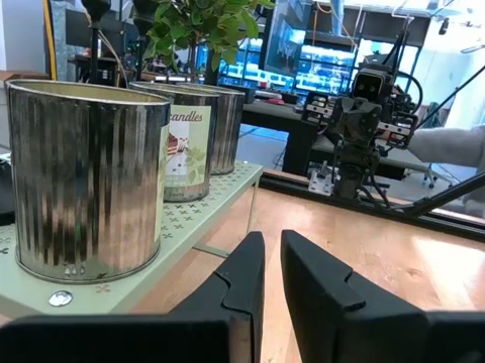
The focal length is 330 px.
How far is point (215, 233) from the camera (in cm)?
52.3
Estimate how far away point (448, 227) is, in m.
0.675
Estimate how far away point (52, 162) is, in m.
0.140
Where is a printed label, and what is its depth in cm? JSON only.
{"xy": [188, 136], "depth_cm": 25.5}
